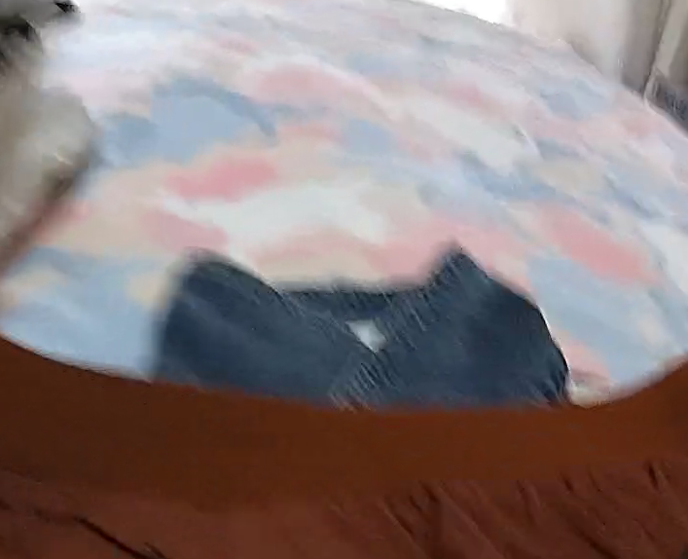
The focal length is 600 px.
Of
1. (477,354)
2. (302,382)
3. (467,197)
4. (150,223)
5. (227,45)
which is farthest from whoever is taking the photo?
(227,45)

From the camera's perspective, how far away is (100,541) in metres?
0.145

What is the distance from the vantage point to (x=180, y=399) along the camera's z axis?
18.3cm

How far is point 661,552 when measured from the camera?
0.180 metres

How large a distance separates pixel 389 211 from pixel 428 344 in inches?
5.52

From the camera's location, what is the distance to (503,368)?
265 mm

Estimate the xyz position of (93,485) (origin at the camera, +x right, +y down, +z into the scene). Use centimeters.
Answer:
(-7.4, 5.9, 15.8)

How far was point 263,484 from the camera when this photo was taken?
0.567ft

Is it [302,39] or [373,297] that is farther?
[302,39]

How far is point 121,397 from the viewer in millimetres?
177

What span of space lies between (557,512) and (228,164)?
0.300 m

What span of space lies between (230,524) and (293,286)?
15.7cm

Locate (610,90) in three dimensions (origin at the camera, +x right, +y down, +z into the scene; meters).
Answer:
(0.419, -0.319, 0.852)

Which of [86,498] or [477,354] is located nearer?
[86,498]

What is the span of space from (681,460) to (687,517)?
0.036 metres

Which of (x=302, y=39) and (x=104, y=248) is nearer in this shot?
(x=104, y=248)

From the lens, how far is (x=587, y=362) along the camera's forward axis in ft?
1.015

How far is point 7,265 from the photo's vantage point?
277 mm

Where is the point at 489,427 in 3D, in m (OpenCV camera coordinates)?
(0.056, 0.053, 0.216)

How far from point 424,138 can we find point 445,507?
374 mm

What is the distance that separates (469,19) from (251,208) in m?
0.830

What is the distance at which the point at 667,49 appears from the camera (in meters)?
1.150

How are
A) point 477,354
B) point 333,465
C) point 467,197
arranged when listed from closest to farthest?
point 333,465 → point 477,354 → point 467,197
